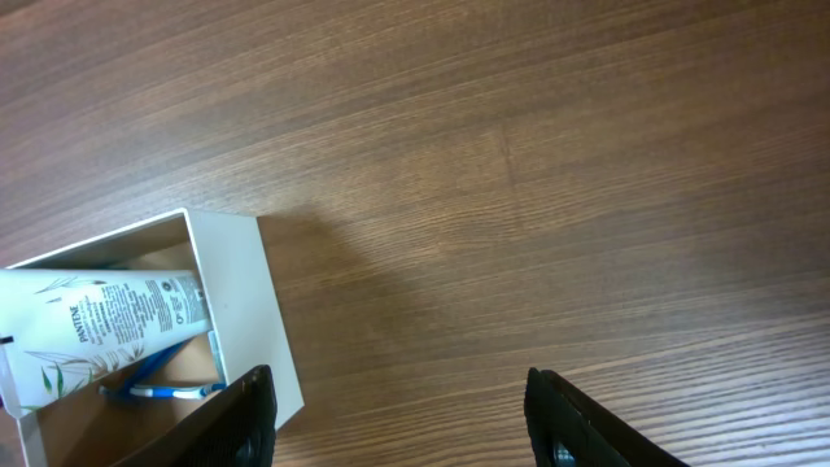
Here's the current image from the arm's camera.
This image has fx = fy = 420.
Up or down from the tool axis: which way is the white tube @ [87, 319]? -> down
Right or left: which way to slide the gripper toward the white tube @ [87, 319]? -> left
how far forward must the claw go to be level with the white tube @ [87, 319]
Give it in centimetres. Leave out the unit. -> 12.4
